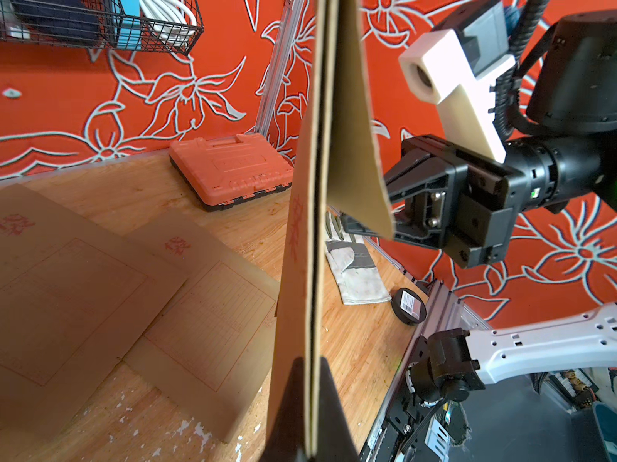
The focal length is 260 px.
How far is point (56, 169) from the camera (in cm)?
52.2
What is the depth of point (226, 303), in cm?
46.1
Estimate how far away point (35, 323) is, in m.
0.344
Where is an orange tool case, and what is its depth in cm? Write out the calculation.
Position in the image: (235, 169)
Edge pixels: (184, 177), (287, 161)
Apparent size = sqrt((287 - 184)^2 + (177 - 161)^2) = 104 px
Actual size: about 27.4 cm
Depth = focal length * actual size / apparent size = 260 * 27.4 / 104 = 68.5 cm
